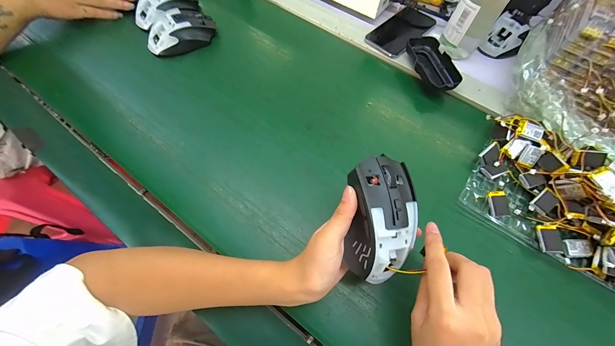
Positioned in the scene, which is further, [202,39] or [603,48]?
[202,39]

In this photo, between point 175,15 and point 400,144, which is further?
point 175,15

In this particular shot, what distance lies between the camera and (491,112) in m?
0.383

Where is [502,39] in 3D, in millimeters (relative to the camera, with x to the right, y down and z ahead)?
(339, -232, 451)

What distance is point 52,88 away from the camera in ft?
1.476

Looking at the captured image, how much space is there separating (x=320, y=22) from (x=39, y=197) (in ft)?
3.068

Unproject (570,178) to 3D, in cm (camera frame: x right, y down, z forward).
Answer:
(32.1, 0.6, 31.6)

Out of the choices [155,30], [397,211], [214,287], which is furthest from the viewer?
[155,30]

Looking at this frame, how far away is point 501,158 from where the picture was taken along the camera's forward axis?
1.157ft

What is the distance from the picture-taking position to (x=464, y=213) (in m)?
0.326

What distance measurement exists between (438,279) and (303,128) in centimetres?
26.4

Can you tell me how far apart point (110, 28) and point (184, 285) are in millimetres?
518

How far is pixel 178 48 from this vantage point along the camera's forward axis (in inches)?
17.36

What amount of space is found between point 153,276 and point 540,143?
0.485 meters

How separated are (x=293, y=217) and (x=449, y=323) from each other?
188 millimetres

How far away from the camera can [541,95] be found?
0.339 metres

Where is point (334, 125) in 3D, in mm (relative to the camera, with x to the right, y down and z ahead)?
(41, -72, 395)

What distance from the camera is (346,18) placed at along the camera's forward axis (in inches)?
19.36

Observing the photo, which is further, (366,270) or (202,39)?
(202,39)

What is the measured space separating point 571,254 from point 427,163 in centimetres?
18.7

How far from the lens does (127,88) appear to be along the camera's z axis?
1.332 feet

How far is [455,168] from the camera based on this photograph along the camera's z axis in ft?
1.159

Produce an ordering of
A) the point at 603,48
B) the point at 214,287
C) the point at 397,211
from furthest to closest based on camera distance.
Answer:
the point at 603,48 > the point at 214,287 > the point at 397,211
